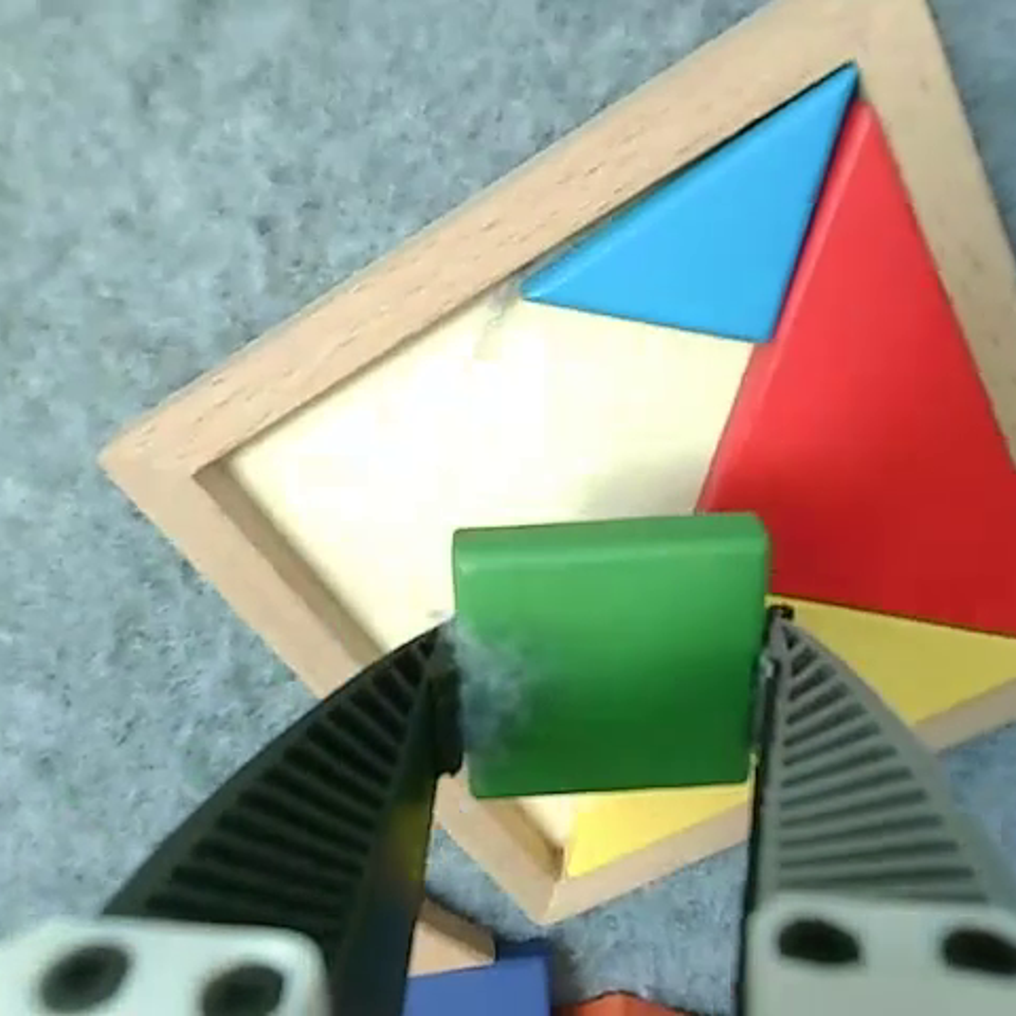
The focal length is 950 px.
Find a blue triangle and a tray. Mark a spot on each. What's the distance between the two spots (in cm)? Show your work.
Blue triangle: at (714, 223), depth ≈ 12.1 cm
Tray: at (479, 267), depth ≈ 12.4 cm
Gap in the image plane ≈ 3.0 cm
Depth gap = 12.4 - 12.1 = 0.3 cm
Straight-line distance = sqrt(gap in the image plane^2 + depth gap^2) = sqrt(3.0^2 + 0.3^2) = 3.0 cm
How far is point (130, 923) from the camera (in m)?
0.076
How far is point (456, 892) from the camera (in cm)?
19.2
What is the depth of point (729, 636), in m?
0.117
